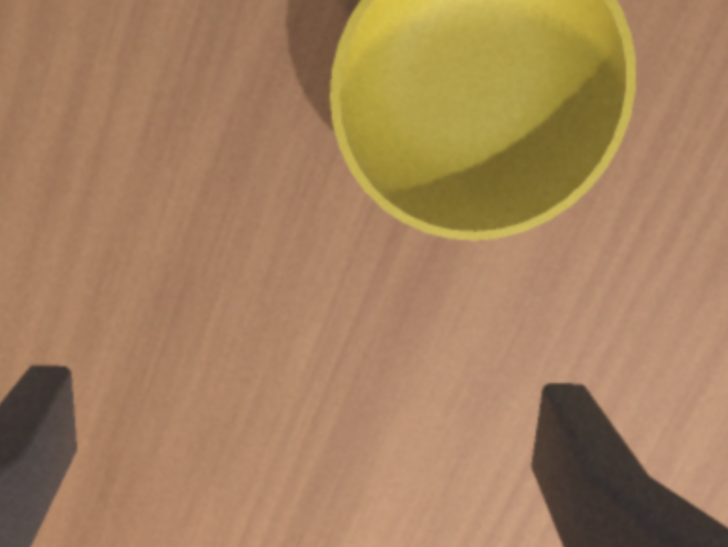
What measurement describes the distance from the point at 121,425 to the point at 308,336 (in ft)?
0.279

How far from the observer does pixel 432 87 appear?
328 millimetres

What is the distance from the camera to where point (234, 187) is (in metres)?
0.340

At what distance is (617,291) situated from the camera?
35.7 centimetres

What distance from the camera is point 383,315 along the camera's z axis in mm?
357

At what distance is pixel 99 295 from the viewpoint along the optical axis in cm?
35.1

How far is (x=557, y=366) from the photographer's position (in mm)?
366

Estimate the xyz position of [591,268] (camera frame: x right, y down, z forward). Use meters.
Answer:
(0.084, -0.001, 0.354)

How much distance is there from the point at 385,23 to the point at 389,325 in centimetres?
11.1

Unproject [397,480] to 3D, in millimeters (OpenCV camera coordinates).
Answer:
(13, 84, 378)

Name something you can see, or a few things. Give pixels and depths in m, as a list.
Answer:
- bowl (483, 83): 0.329 m

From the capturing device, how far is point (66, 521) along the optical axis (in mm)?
380

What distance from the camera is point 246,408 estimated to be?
0.367 meters
